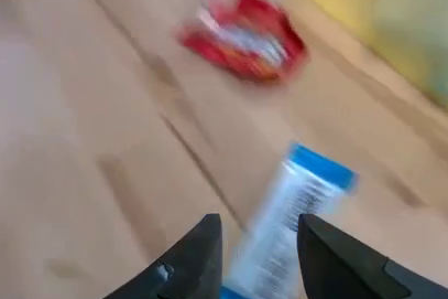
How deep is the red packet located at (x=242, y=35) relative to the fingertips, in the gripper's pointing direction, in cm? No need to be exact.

16 centimetres

